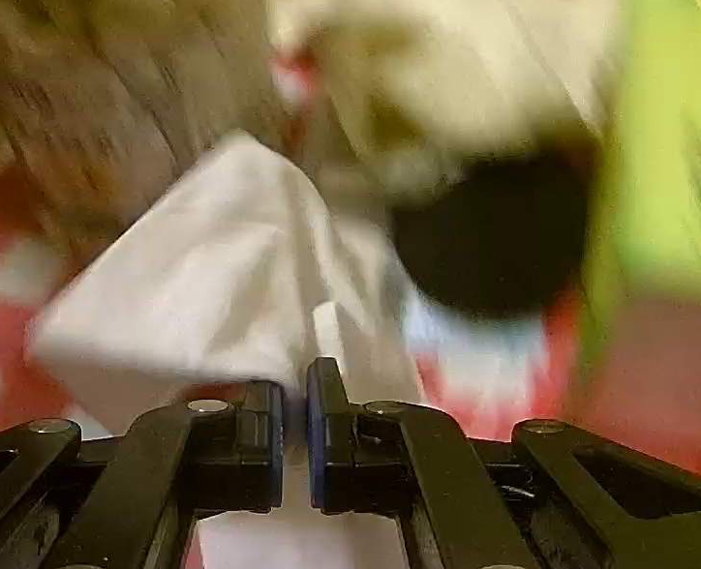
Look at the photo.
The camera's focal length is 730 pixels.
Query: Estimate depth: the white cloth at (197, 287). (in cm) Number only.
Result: 14.7
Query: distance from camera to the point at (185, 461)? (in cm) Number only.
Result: 9.1
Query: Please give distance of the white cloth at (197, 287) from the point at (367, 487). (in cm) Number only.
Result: 6.5
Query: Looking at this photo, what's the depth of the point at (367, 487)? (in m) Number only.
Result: 0.098
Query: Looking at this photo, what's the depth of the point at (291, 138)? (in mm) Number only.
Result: 268
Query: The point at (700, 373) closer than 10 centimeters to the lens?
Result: No.
